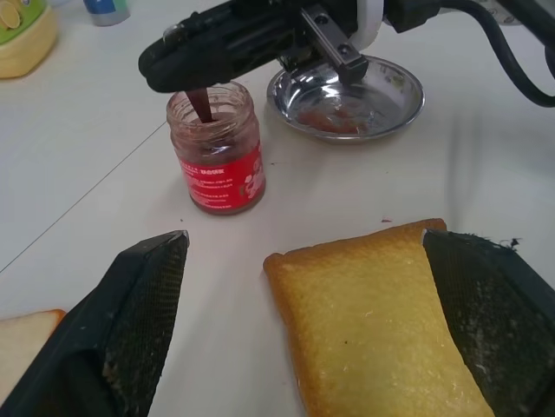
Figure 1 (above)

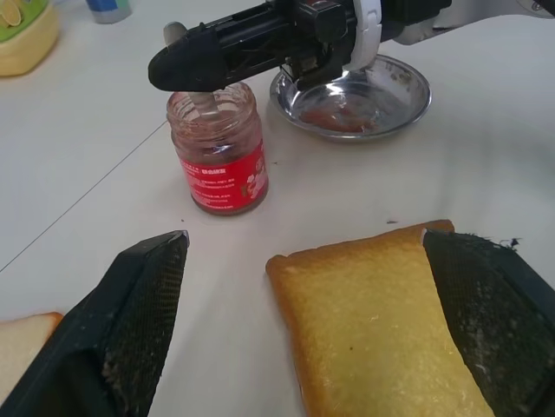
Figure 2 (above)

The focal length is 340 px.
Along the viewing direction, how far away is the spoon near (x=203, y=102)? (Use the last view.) 198 millimeters
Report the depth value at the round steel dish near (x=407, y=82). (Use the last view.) 311 millimeters
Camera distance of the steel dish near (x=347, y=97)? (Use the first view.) 338 millimeters
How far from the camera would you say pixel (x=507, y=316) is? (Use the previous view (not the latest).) 64 millimeters
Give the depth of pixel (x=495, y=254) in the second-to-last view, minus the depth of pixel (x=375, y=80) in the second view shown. -262 millimeters
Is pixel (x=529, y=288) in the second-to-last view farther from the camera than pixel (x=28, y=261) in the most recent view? nope
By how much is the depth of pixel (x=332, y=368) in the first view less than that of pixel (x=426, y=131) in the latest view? 137 millimeters
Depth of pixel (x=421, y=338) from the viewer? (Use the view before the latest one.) 165 millimeters
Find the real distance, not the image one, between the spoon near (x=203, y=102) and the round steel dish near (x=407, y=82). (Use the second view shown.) 206 millimeters
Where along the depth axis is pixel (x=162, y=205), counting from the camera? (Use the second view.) 261 millimeters
